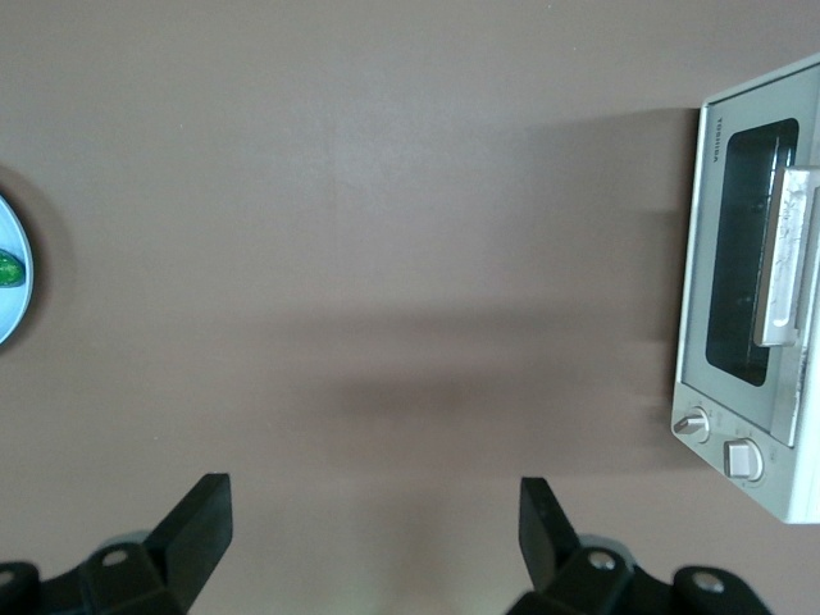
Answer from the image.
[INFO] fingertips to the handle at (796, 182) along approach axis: 21.7 centimeters
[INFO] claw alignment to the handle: 28.4 centimeters to the right / 11.8 centimeters up
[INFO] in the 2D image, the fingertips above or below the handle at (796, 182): below
